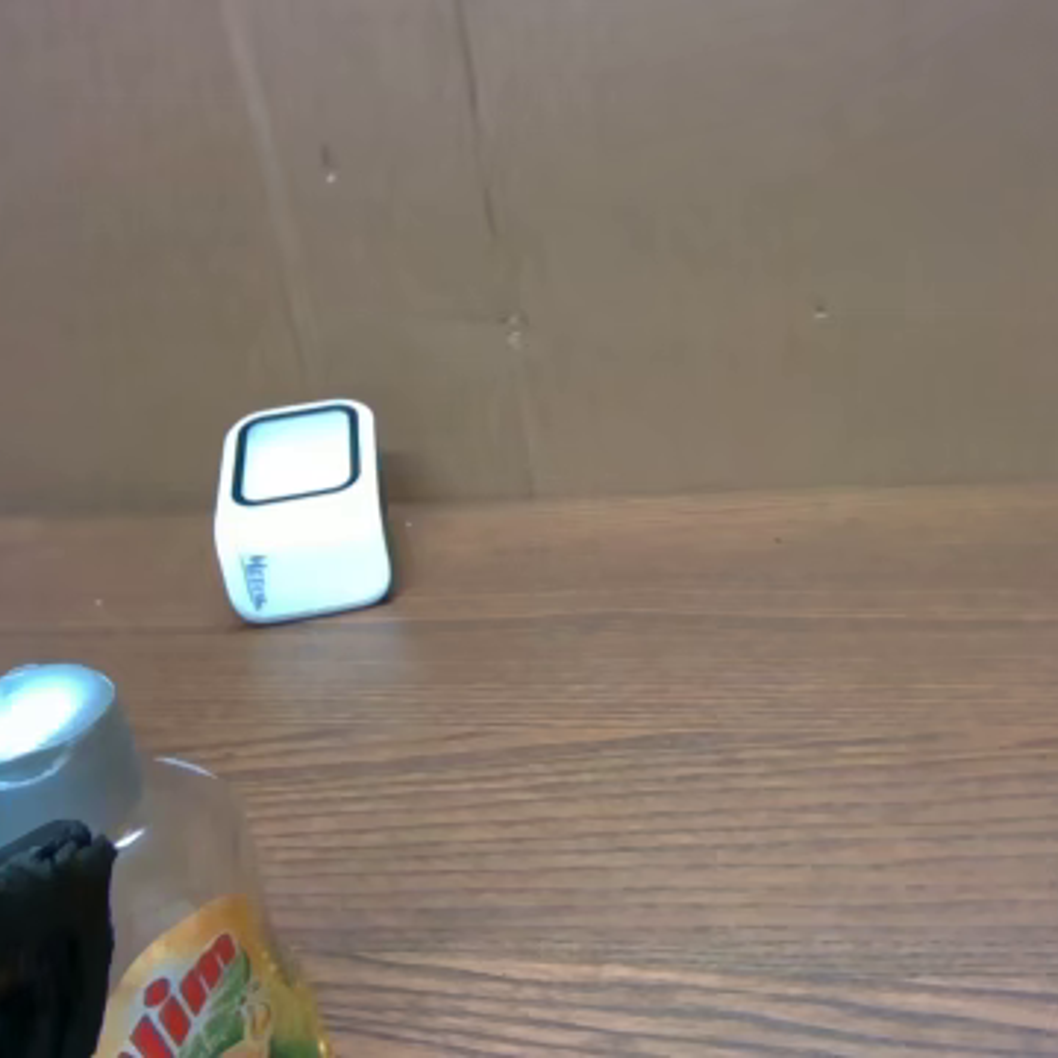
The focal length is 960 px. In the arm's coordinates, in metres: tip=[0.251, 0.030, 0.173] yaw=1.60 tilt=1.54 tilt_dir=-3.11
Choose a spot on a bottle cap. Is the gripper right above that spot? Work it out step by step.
Bottle cap: at (30, 747)
Spot straight below the gripper: below the image
Error right in the image: about -0.116 m
Error up in the image: about 0.073 m
Image right, in the arm's axes = (cos(yaw), sin(yaw)) = (cos(1.60), sin(1.60)) = (-0.029, 1.000)
Image up, in the arm's axes = (-sin(yaw), cos(yaw)) = (-1.000, -0.029)
Move = error right * image right + error up * image up = -0.116 * (-0.029, 1.000) + 0.073 * (-1.000, -0.029) = (-0.070, -0.118) m
New position = tip + move = (0.251, 0.030) + (-0.070, -0.118) = (0.181, -0.088) m
Length of the move = sqrt((-0.070)^2 + (-0.118)^2) = 0.137 m
Lined up (within 0.02 m)? 0.137 >= 0.02, so no
